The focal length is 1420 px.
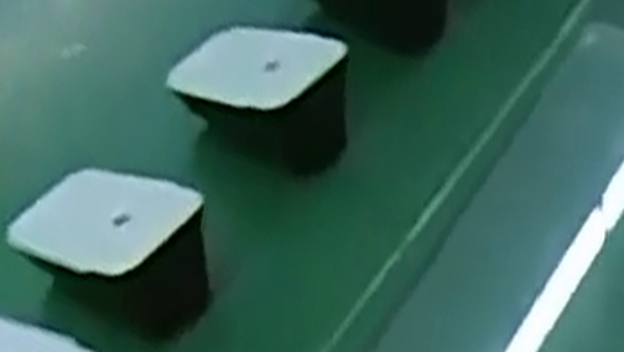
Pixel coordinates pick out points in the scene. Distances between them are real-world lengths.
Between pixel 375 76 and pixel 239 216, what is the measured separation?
0.398 ft

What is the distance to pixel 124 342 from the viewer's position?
526 mm

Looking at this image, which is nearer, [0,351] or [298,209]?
[0,351]

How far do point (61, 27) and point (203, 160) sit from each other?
143 mm

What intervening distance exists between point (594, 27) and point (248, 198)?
0.157m

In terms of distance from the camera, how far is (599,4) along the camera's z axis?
55.9cm

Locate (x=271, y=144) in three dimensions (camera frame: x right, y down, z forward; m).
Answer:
(-0.015, -0.012, 0.551)

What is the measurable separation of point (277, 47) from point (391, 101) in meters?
0.118

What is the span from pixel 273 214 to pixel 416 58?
0.385 ft

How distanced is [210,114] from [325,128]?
46 mm

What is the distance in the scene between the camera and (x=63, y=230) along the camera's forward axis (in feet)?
1.687

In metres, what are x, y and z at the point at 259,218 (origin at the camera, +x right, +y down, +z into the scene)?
(-0.021, 0.017, 0.564)

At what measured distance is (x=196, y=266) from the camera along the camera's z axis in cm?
51.6

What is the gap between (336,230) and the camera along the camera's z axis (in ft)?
1.878

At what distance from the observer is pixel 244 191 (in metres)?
0.560

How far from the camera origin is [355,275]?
581 millimetres

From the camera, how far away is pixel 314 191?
1.846 feet

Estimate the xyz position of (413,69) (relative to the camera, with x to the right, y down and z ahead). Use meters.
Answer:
(0.046, -0.048, 0.644)

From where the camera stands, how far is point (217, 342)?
0.550 metres
